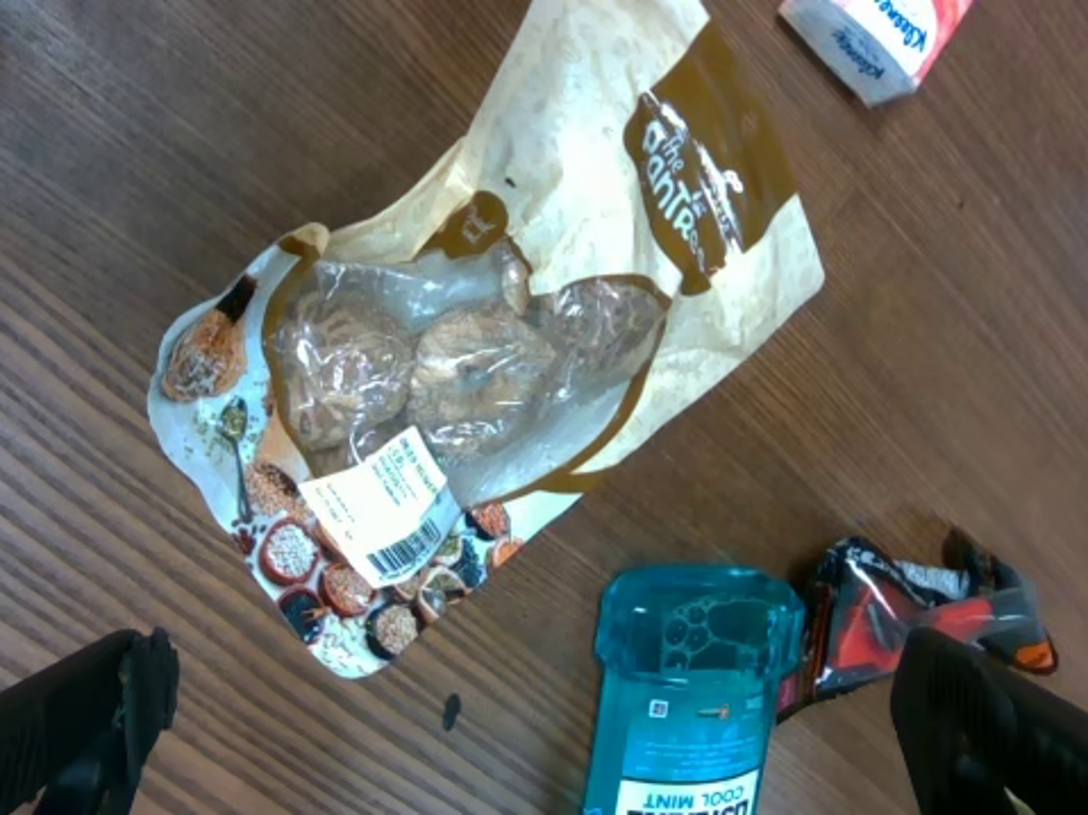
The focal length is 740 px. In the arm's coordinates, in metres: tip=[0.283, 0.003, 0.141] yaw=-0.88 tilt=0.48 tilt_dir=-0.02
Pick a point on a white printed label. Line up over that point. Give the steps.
White printed label: at (382, 502)
Going straight down, the gripper lands at: (384, 485)
Offset right in the picture ≈ -0.001 m
Offset up in the picture ≈ -0.006 m
Picture right, in the arm's axes = (cos(yaw), sin(yaw)) = (cos(-0.88), sin(-0.88)) = (0.637, -0.771)
Picture up, in the arm's axes = (-sin(yaw), cos(yaw)) = (0.771, 0.637)
Move = offset right × picture right + offset up × picture up = -0.001 × (0.637, -0.771) + (-0.006) × (0.771, 0.637) = (-0.005, -0.003) m
Target = tip + move = (0.283, 0.003) + (-0.005, -0.003) = (0.278, 0.000) m
Distance to move = √((-0.005)² + (-0.003)²) = 0.006 m
Lined up to begin with (within 0.02 m)? 0.006 < 0.02, so yes
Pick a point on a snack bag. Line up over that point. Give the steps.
Snack bag: at (448, 350)
Going straight down, the gripper lands at: (384, 485)
Offset right in the picture ≈ 0.018 m
Offset up in the picture ≈ 0.039 m
Picture right, in the arm's axes = (cos(yaw), sin(yaw)) = (cos(-0.88), sin(-0.88)) = (0.637, -0.771)
Picture up, in the arm's axes = (-sin(yaw), cos(yaw)) = (0.771, 0.637)
Move = offset right × picture right + offset up × picture up = 0.018 × (0.637, -0.771) + 0.039 × (0.771, 0.637) = (0.042, 0.011) m
Target = tip + move = (0.283, 0.003) + (0.042, 0.011) = (0.325, 0.014) m
Distance to move = √(0.042² + 0.011²) = 0.043 m
Lined up to begin with (within 0.02 m)? 0.043 ≥ 0.02, so no
